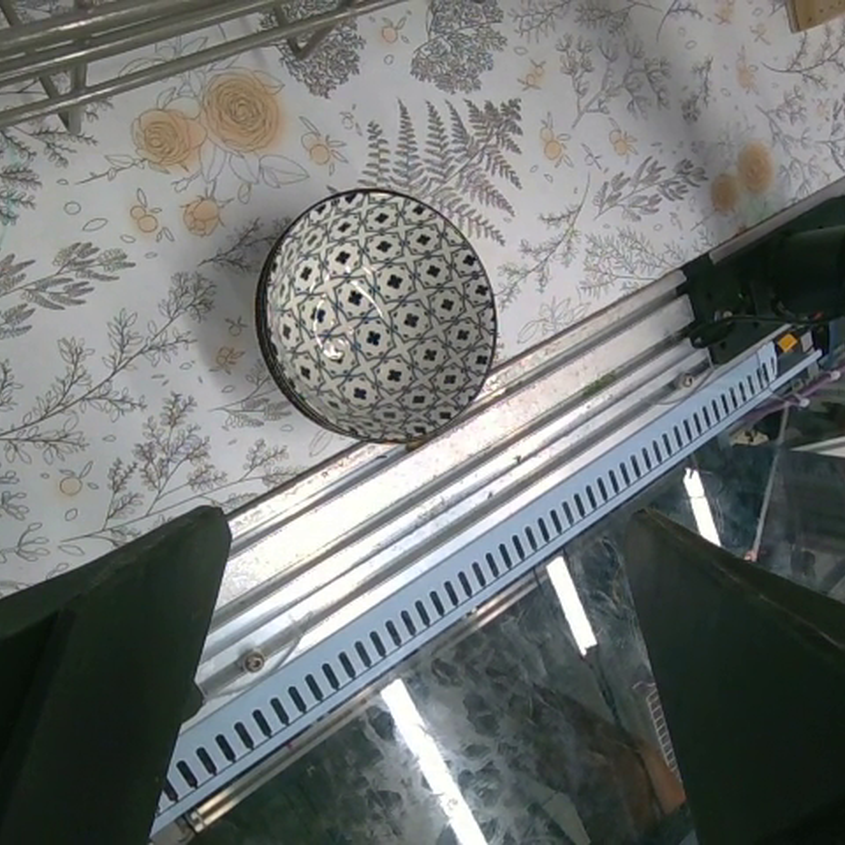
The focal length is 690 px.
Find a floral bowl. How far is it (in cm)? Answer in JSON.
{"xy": [375, 303], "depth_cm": 35.6}
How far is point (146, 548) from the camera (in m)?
0.114
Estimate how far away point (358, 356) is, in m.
0.352
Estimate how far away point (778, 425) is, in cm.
56.2
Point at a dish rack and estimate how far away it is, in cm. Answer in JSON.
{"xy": [46, 53], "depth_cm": 17.1}
